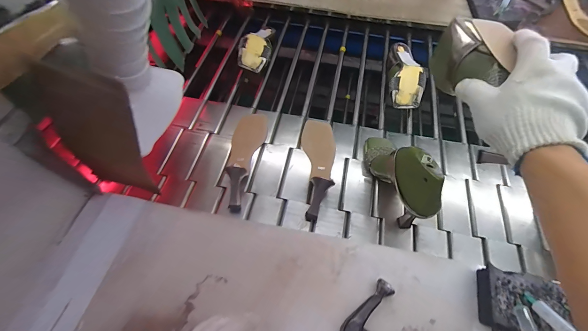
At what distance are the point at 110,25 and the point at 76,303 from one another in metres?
0.40

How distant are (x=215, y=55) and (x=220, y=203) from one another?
0.54 metres

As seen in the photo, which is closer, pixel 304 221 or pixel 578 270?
pixel 578 270

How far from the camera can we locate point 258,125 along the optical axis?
0.64 m

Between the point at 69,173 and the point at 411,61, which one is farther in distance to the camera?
the point at 411,61

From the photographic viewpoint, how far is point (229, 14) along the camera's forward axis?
84.9 cm

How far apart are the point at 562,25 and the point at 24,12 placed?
4.199 ft

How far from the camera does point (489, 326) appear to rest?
0.39 metres

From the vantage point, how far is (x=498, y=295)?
38.0 centimetres

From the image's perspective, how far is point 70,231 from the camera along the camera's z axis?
0.45 meters

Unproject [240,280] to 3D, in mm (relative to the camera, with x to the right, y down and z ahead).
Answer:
(-84, 180, 418)

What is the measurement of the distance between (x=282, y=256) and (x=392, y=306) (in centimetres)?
18.1

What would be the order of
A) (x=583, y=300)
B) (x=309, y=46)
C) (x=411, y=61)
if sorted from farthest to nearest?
(x=309, y=46), (x=411, y=61), (x=583, y=300)

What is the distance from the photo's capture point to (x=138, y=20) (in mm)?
293

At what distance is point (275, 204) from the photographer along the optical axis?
54.2cm

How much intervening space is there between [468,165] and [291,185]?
15.51 inches

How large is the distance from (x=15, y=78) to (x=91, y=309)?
33.7 centimetres

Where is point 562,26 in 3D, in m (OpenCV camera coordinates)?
(0.822, -0.424, 0.817)

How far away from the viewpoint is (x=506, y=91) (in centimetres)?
29.9

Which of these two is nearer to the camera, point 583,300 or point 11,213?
point 583,300

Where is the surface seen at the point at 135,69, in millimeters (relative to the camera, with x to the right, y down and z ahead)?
(-232, -140, 391)

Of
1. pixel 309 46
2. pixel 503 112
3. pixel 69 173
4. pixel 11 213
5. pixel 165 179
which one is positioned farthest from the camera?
pixel 309 46

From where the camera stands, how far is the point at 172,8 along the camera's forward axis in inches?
23.78
